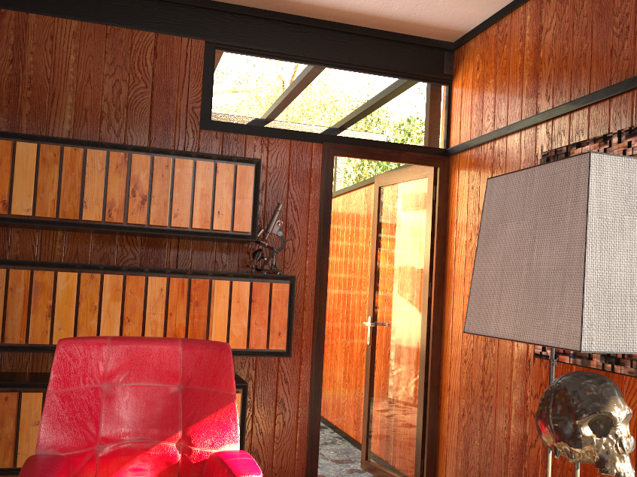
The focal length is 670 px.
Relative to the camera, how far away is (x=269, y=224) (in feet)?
10.7

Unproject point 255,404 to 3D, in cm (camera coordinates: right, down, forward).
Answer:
(-32, 85, 339)

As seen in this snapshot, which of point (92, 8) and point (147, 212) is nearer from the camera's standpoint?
point (147, 212)

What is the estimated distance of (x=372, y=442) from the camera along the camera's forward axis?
4.18 meters

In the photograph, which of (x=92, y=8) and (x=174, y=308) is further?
(x=92, y=8)

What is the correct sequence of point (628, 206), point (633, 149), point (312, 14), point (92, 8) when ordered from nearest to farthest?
point (628, 206) → point (633, 149) → point (92, 8) → point (312, 14)

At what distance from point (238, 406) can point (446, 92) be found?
6.87 ft

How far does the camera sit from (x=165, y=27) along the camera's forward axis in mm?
3361

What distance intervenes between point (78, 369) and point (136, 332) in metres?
0.85

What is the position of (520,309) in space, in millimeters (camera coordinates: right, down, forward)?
(310, 109, 1018)

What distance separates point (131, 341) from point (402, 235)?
2.19 metres

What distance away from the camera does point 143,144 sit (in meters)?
3.30

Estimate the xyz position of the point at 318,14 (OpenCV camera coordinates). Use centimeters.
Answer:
(0, -117, 352)

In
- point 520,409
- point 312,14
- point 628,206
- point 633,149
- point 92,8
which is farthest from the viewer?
point 312,14

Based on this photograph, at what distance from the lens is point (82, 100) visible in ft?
10.6

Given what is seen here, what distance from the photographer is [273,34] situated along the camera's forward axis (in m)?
3.52

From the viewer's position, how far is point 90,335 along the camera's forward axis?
2886 millimetres

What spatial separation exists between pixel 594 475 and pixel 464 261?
1.33m

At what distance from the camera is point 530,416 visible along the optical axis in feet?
9.37

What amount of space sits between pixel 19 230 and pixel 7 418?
2.84 feet

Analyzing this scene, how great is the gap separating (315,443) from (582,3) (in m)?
2.42

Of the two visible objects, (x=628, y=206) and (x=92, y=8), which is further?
(x=92, y=8)

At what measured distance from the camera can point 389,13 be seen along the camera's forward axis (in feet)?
11.3
